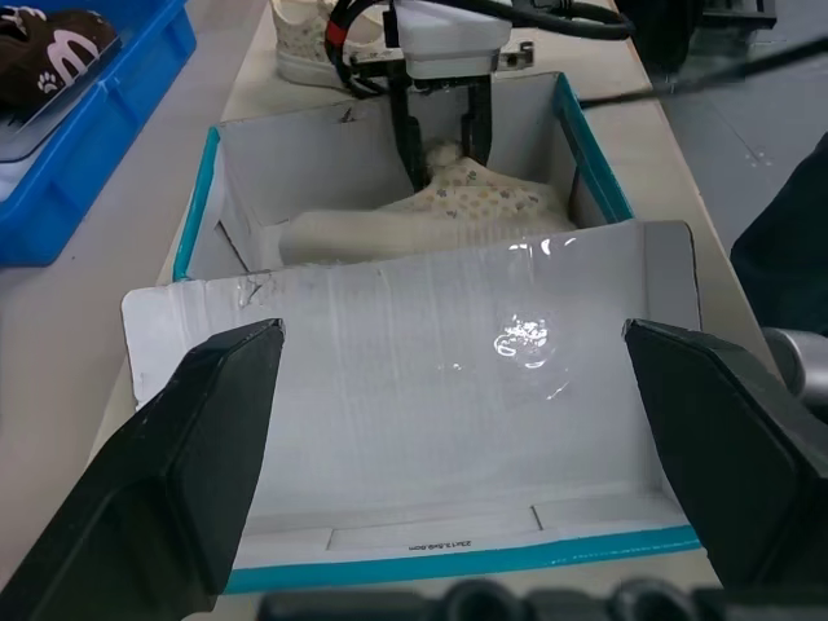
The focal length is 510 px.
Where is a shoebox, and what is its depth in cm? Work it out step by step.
Position in the image: (458, 432)
Edge pixels: (130, 369), (696, 303)
Size in pixels = √((696 − 130)² + (369 − 303)²) = 570 px
Real size ≈ 24.0 cm
Depth = focal length × real size ÷ size in pixels = 510 × 24.0 ÷ 570 = 21.5 cm
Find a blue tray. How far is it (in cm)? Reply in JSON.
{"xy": [44, 210], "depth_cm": 36.0}
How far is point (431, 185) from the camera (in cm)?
29.2
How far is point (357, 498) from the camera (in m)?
0.231
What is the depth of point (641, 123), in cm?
40.5
